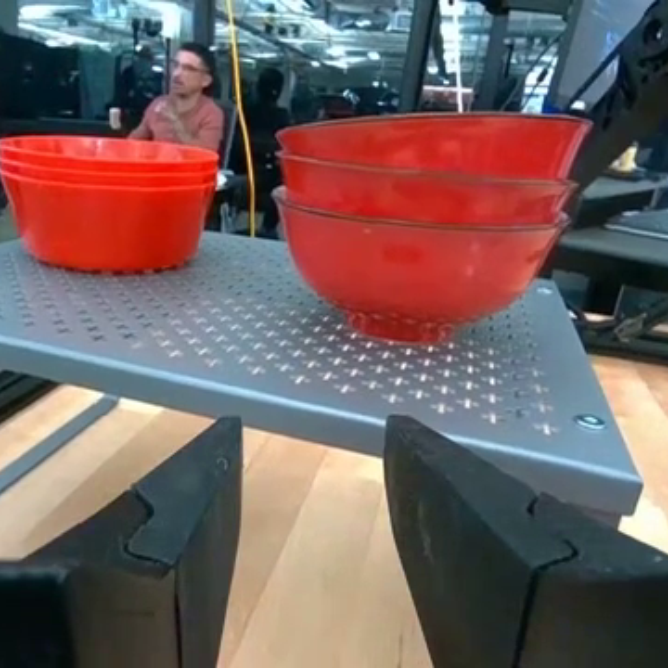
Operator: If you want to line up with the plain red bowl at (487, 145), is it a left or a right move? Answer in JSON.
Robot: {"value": "right"}
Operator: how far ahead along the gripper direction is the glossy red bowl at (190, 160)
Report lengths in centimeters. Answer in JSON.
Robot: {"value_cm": 27.2}
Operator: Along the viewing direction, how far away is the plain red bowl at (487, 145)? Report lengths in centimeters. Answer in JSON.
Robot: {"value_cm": 19.9}
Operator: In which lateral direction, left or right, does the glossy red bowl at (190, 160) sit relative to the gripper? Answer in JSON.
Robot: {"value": "left"}
